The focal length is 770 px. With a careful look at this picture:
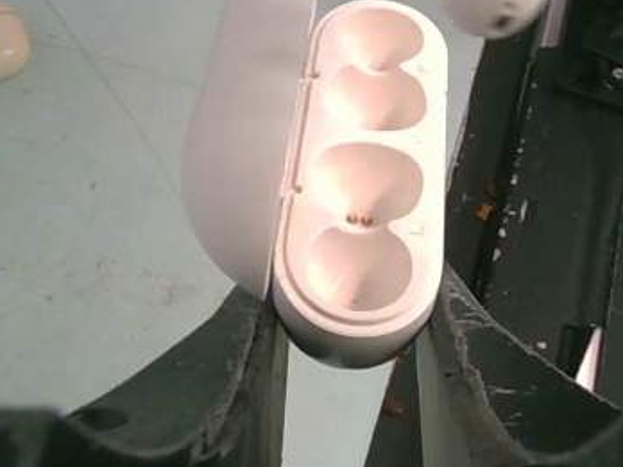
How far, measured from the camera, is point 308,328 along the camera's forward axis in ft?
0.351

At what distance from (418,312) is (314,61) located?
1.86 inches

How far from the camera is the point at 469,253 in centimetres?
39.8

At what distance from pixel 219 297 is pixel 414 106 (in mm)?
256

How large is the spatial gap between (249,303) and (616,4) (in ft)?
1.339

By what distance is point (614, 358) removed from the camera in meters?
0.362

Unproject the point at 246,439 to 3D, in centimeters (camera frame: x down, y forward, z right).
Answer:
(2.1, 8.1, -0.6)

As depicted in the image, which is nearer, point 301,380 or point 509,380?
point 509,380

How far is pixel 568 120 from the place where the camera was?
0.423m

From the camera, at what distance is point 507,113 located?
0.436 meters

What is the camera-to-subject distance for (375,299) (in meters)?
0.110

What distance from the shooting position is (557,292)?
377 millimetres

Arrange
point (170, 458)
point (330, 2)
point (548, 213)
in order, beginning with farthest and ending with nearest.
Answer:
point (330, 2)
point (548, 213)
point (170, 458)

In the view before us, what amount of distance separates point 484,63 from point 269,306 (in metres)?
0.372

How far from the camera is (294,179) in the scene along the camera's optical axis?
113 millimetres

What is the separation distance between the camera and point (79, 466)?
4.5 cm

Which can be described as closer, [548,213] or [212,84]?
[212,84]

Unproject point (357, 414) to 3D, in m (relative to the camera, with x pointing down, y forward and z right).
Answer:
(0.080, 0.348, 0.021)

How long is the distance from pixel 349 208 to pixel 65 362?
26.4cm

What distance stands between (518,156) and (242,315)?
32.7 centimetres

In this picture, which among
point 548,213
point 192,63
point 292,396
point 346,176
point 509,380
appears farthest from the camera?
point 192,63

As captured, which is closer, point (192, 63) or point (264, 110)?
point (264, 110)

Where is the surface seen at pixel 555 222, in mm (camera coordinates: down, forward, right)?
(-6, 394, 128)
